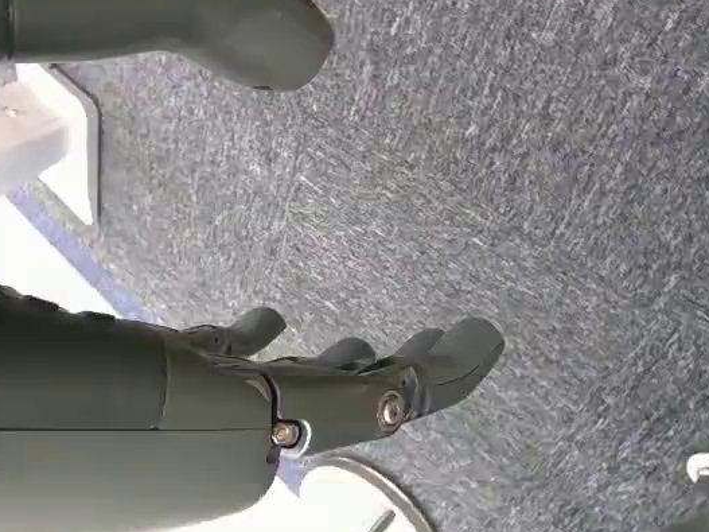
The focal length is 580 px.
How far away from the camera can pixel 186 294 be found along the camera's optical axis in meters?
1.195

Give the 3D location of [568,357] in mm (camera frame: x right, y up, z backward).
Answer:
(255, -109, -703)

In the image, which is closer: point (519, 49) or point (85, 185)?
point (519, 49)

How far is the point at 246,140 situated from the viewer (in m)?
0.880

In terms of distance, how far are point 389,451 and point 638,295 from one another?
534 mm

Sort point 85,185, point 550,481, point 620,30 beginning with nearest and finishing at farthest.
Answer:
point 620,30, point 550,481, point 85,185

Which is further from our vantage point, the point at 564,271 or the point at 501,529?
the point at 501,529

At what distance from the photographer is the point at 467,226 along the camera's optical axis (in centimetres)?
70.9

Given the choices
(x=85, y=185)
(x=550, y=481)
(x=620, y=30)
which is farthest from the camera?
(x=85, y=185)

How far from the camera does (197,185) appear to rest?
3.311ft

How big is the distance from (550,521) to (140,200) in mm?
911

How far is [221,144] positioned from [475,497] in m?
0.681

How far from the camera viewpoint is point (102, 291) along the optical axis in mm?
1447

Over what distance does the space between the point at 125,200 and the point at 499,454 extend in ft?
2.821

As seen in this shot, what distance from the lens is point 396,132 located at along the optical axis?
0.711 metres

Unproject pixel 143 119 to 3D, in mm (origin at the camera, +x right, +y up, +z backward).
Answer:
(-377, 262, -1021)

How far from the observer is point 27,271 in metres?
1.453

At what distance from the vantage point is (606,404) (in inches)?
27.51

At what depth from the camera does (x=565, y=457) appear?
2.530 feet

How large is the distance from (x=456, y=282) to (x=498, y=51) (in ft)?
0.955

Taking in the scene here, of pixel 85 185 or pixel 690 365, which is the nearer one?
pixel 690 365

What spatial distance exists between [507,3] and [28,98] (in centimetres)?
99.0

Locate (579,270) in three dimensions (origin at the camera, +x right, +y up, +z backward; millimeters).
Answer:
(247, -4, -646)
